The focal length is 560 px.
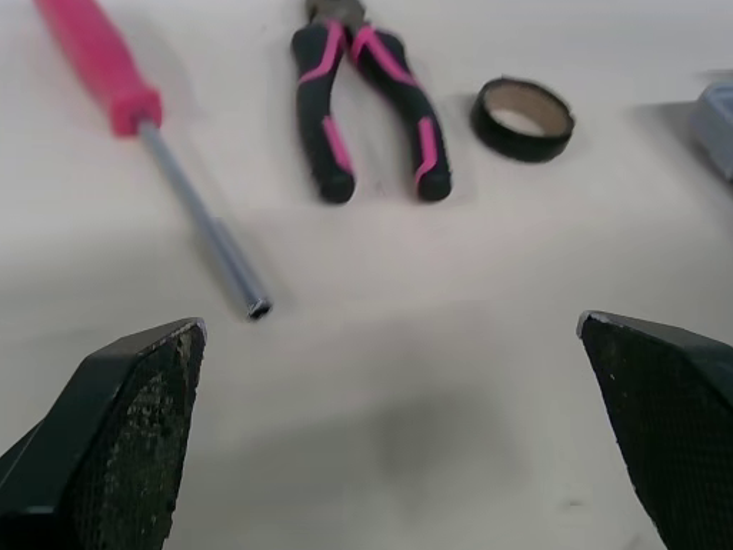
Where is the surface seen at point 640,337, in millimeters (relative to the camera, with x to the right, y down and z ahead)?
(41, 9, 87)

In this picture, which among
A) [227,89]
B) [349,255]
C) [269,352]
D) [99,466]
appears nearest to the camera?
[99,466]

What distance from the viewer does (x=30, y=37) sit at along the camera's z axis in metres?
0.197

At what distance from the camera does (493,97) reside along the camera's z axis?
0.764 feet

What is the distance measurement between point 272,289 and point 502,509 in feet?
0.266

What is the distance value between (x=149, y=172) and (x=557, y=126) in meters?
0.160

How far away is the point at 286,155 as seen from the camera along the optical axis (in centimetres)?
18.9

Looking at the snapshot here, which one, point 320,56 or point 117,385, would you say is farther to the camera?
point 320,56

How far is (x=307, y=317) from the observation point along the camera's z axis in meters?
0.154

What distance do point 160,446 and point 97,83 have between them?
14.9cm

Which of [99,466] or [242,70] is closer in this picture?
[99,466]

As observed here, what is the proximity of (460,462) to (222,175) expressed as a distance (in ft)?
0.365

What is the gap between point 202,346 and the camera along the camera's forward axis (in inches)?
4.04

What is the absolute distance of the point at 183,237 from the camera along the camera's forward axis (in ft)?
0.527

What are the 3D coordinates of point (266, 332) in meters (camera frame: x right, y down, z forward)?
(-0.027, 0.015, 0.148)

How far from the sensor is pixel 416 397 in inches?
5.77

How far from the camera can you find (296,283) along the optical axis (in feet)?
0.527

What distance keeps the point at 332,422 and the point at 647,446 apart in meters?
0.074

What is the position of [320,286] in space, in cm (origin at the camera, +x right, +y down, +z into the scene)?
(-1.3, 0.3, 16.2)

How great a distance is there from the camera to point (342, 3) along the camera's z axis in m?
0.241

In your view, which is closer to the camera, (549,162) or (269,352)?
(269,352)

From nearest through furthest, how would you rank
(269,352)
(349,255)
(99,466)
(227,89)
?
(99,466) < (269,352) < (349,255) < (227,89)

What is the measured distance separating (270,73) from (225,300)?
0.339ft
